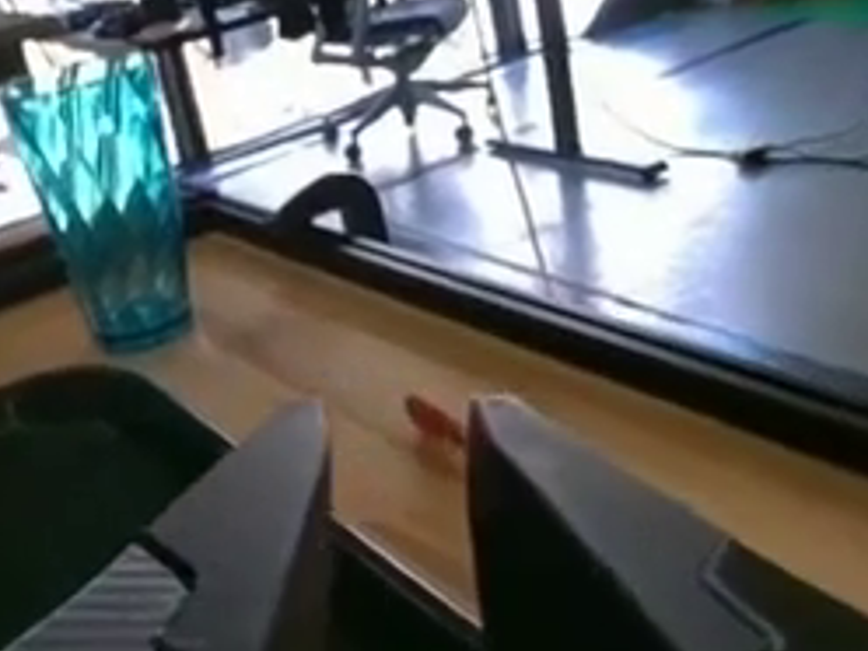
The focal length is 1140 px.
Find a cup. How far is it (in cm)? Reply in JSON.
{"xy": [89, 117], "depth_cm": 61.7}
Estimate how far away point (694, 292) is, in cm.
263.0
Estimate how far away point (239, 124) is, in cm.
392.4
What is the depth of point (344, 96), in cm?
410.2
